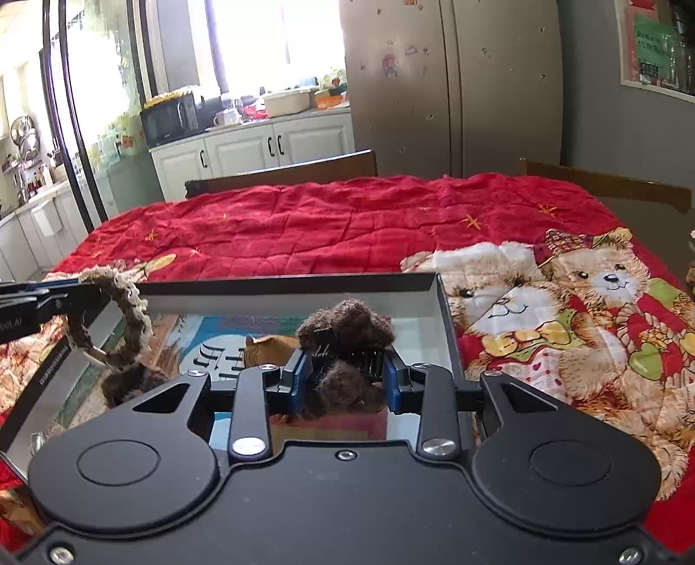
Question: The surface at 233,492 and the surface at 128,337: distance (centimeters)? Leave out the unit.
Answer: 19.3

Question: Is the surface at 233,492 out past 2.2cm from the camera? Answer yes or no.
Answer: yes

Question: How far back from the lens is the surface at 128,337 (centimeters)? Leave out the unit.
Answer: 18.4

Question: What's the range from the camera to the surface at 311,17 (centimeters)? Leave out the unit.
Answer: 159.7

